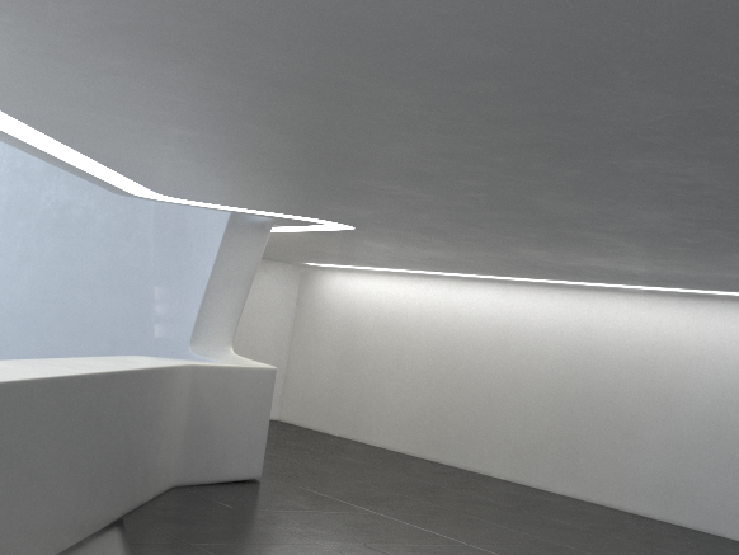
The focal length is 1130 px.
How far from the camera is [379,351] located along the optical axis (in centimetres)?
2513

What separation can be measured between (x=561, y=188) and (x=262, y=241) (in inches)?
317

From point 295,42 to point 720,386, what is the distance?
48.2ft

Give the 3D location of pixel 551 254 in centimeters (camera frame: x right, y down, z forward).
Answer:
(251, -31, 1597)

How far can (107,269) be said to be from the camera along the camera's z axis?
20985 millimetres

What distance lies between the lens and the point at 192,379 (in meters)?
15.0

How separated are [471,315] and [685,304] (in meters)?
4.83

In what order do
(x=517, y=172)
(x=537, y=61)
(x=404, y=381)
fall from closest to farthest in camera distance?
(x=537, y=61)
(x=517, y=172)
(x=404, y=381)

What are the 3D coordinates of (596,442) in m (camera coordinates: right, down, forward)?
(4.05, 2.97, 20.55)

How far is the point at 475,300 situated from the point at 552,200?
40.2 feet

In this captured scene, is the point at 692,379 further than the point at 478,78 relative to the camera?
Yes

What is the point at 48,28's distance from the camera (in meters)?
6.14

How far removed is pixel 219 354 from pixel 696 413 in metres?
7.98

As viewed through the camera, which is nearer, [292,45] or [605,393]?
[292,45]

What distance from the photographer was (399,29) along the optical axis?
18.1 feet

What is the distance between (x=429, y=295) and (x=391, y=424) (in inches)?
116

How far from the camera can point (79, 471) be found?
10395mm

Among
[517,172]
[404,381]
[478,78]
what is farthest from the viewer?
[404,381]

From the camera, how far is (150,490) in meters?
13.5

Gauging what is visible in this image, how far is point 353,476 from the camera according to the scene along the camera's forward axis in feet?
61.9

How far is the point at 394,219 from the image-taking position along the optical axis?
1430 cm

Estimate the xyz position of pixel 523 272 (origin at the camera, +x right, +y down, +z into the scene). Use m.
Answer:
(2.65, -0.08, 19.79)
